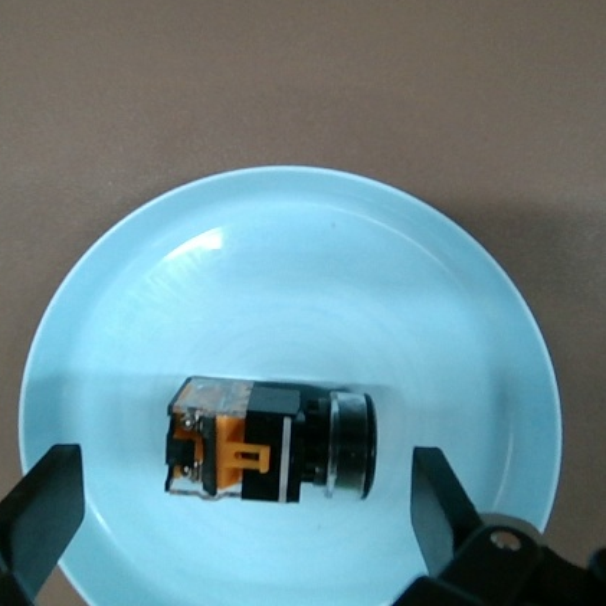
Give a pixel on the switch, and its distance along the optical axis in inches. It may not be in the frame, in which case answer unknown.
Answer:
(267, 442), 6.9 in
